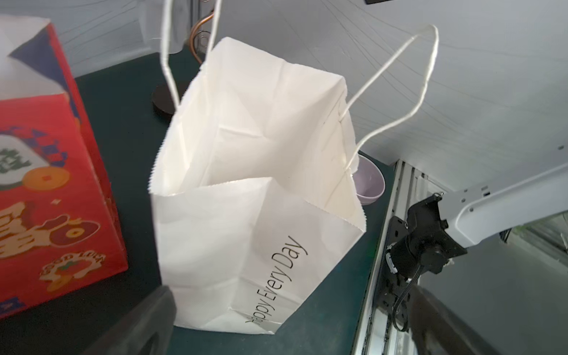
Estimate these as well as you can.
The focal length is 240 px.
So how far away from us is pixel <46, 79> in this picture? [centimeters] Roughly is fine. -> Its depth is about 16 cm.
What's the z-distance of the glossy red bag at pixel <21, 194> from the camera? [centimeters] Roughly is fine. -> It's roughly 20 cm from the lens.
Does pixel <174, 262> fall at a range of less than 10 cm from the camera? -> nope
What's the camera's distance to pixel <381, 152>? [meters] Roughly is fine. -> The depth is 0.69 m.
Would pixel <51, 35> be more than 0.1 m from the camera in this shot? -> yep
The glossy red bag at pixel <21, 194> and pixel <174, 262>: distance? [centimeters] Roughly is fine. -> Straight line: 13 cm.
